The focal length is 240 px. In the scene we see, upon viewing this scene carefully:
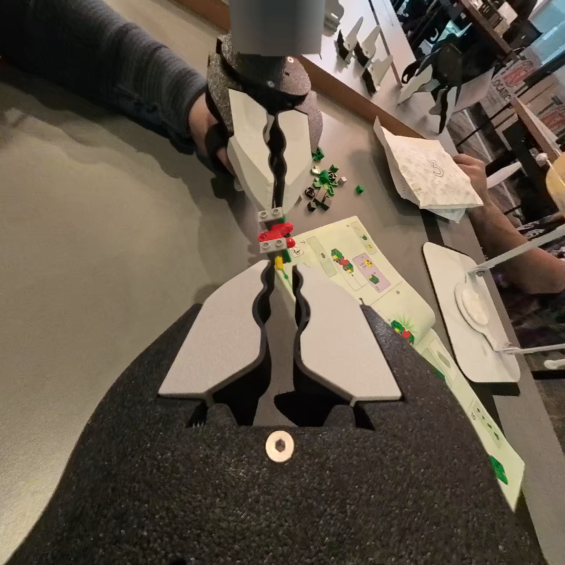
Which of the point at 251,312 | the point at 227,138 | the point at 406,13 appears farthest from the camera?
the point at 406,13

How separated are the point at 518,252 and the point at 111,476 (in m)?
0.518

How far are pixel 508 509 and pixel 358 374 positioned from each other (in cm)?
3.5

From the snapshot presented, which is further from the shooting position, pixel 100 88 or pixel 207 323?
pixel 100 88

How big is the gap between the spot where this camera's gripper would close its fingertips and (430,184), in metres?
0.401

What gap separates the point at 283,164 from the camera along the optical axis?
167 millimetres

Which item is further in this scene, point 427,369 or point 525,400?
point 525,400

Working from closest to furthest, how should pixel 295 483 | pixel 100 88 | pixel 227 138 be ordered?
1. pixel 295 483
2. pixel 227 138
3. pixel 100 88

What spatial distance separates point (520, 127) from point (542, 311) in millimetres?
1498

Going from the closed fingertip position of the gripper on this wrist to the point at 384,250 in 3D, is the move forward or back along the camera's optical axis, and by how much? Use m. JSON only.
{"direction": "forward", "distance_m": 0.211}

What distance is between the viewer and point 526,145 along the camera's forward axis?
59.51 inches

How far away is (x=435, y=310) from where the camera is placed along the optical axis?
35.4 centimetres

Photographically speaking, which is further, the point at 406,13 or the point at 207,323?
the point at 406,13

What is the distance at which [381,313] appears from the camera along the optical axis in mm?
282

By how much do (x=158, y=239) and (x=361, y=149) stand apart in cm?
40.8

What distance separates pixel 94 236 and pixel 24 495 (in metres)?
0.162

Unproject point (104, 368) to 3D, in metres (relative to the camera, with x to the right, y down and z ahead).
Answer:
(-0.119, 0.058, 0.159)

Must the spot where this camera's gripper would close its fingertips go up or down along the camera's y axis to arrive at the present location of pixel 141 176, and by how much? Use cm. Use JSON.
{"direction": "up", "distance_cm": 9.2}

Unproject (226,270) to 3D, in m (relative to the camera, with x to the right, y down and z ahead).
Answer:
(-0.054, -0.011, 0.227)

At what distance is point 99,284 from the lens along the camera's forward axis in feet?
0.579

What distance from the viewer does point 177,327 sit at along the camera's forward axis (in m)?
0.083

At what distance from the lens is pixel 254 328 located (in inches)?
3.28

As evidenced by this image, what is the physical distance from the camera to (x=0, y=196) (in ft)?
0.558

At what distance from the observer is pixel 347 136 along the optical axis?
440 millimetres

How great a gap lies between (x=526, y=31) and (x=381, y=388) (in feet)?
13.165

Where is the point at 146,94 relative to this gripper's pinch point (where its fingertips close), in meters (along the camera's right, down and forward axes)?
(-0.124, -0.162, 0.073)

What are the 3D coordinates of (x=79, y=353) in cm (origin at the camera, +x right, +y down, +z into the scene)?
(-13.4, 4.7, 15.6)
